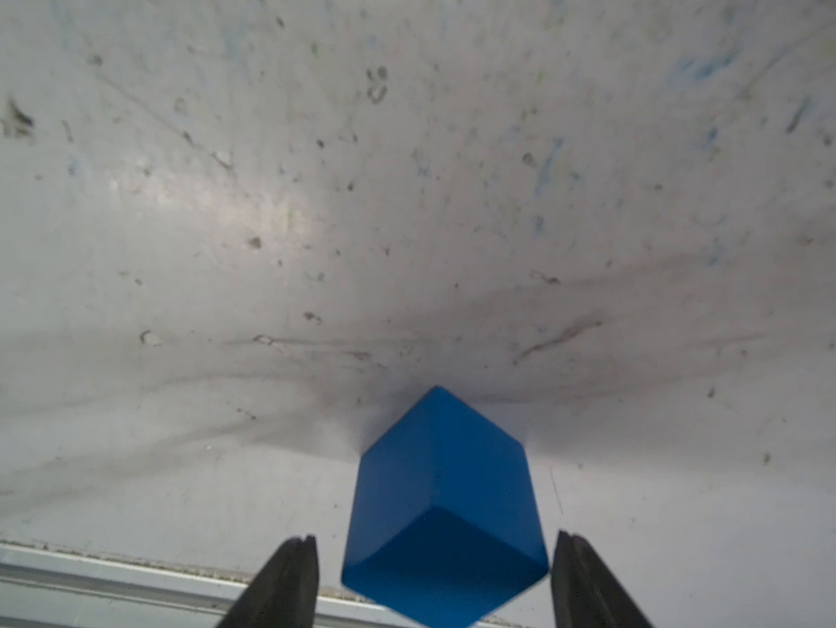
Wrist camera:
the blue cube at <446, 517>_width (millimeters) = 45
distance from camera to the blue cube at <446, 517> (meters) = 0.082
